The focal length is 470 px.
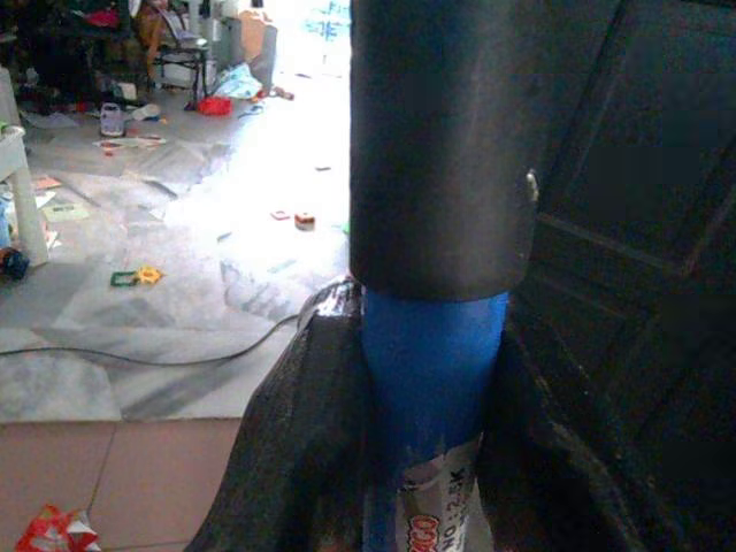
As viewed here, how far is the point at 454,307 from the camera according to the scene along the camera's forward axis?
0.200 ft

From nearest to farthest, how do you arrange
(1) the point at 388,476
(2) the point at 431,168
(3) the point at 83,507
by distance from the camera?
(2) the point at 431,168, (1) the point at 388,476, (3) the point at 83,507

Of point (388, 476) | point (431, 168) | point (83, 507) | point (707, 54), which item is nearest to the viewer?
point (431, 168)

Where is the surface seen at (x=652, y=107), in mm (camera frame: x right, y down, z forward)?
(441, -246, 721)

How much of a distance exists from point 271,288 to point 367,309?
1560 mm

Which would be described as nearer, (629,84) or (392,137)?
(392,137)

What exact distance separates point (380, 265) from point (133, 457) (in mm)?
1134

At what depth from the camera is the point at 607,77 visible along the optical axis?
74.1 cm

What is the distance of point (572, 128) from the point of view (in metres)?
0.792

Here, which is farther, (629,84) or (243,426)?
(629,84)

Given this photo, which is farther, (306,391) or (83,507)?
(83,507)

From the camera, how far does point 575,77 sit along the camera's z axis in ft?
2.516

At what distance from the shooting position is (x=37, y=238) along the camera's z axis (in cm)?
144.1

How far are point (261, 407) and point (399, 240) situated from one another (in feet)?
0.093

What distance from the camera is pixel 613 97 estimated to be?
0.745 m

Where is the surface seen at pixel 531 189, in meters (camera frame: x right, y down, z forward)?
(0.022, -0.010, 0.061)

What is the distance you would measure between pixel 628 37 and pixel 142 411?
1.215 m

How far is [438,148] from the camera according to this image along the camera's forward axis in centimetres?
5.5

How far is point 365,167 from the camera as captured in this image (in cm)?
6.0

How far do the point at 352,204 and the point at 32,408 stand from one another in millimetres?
1274

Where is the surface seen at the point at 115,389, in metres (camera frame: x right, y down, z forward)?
(-0.610, 0.296, 1.133)

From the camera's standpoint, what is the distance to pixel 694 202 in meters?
0.732

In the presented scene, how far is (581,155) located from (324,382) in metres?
0.850
